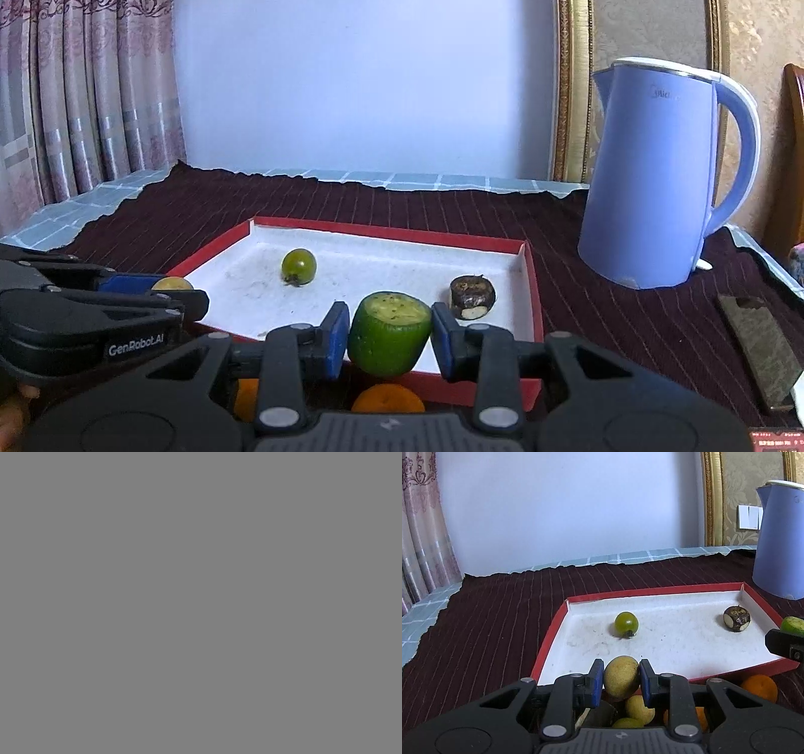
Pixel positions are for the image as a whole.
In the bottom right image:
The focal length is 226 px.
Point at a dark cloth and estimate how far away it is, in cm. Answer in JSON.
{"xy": [503, 627], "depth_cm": 37.1}
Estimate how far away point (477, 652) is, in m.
0.31
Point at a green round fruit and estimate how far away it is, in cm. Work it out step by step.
Pixel: (626, 623)
Edges: (624, 612), (628, 637)
Size in the image = √((628 − 624)² + (637 − 612)²) = 25 px
Actual size ≈ 3.6 cm
Depth = focal length × actual size ÷ size in the image = 226 × 3.6 ÷ 25 = 32.5 cm
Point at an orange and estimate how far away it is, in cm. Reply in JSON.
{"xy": [760, 688], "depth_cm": 17.8}
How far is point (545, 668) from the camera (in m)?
0.25
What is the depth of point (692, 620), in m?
0.33
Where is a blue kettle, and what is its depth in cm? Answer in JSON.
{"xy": [791, 543], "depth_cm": 31.8}
